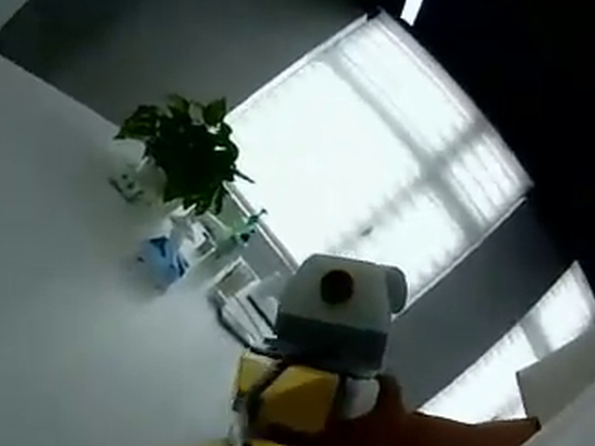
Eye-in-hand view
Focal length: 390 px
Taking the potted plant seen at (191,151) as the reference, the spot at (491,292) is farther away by 142 centimetres.
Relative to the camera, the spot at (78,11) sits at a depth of 248 centimetres.
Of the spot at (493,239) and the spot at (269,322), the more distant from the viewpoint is the spot at (493,239).
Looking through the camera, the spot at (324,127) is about 251 centimetres away.
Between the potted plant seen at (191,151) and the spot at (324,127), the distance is 163 centimetres.
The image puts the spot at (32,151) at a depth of 64 centimetres.
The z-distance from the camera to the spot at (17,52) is 245 centimetres.
